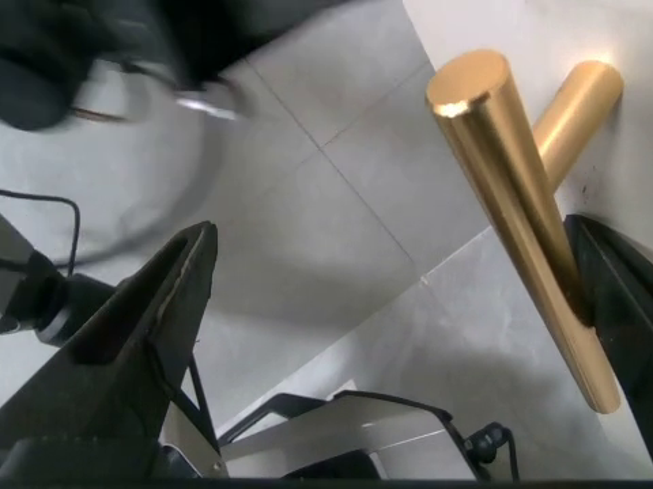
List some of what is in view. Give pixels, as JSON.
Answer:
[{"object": "cabinet handle", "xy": [531, 238]}]

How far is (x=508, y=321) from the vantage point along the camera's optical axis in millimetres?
750

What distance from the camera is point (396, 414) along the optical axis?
0.607m

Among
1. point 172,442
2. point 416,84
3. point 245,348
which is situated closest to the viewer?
point 172,442

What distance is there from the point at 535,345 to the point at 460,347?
0.424 feet

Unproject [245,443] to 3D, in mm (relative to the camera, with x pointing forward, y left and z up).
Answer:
(696, 124, -309)

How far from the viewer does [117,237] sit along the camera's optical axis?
689 millimetres

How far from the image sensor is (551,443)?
62.7 centimetres

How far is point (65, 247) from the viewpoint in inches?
27.04

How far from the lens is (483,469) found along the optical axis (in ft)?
1.866

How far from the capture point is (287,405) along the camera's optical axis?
0.743 metres

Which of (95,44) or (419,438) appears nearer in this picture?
(95,44)

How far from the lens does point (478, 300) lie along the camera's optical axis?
2.631 ft

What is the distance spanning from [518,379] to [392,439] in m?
0.247

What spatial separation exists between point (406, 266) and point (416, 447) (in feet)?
1.198

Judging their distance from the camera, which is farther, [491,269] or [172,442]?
[491,269]

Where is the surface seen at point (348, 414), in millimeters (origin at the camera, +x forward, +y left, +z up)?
(652, -34, -251)

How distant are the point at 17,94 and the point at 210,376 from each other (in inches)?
30.54
